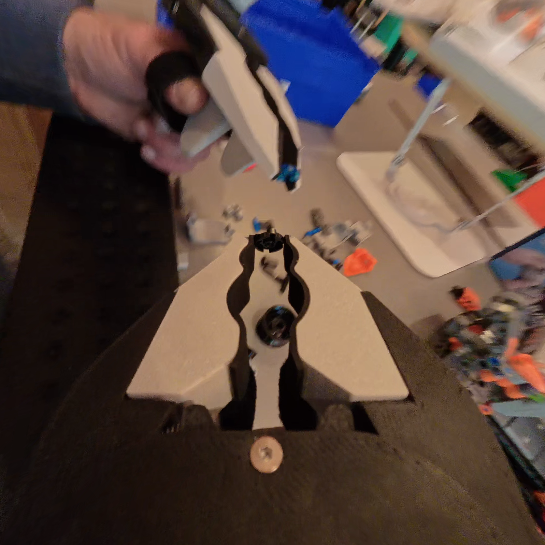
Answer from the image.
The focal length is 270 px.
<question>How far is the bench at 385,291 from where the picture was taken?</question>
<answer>around 0.305 m</answer>
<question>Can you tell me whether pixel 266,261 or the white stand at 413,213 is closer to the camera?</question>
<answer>pixel 266,261</answer>
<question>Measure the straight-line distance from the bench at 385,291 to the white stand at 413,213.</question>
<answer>around 0.157 m</answer>
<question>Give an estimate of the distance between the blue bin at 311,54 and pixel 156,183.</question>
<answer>around 0.274 m</answer>
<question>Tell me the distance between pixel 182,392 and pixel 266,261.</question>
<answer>around 0.202 m</answer>
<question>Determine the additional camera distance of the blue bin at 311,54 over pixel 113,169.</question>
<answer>around 0.111 m</answer>
